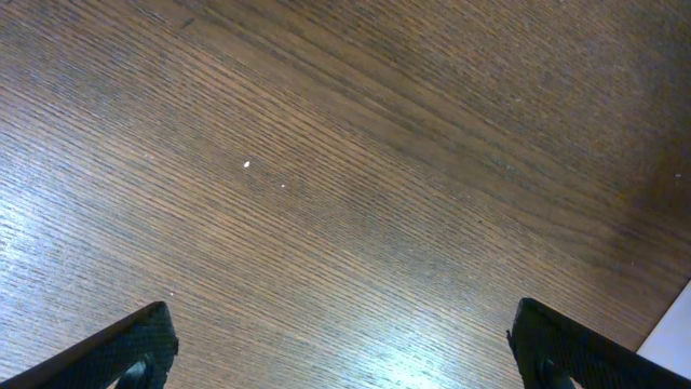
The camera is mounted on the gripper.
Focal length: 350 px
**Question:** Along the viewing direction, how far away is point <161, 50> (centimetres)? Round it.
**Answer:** 14 centimetres

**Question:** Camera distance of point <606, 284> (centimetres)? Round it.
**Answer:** 18 centimetres

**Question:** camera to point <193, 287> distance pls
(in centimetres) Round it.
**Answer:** 16 centimetres

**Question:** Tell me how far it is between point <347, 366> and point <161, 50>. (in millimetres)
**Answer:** 168 millimetres

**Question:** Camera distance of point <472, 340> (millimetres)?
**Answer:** 183 millimetres

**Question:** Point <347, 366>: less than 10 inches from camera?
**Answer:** Yes

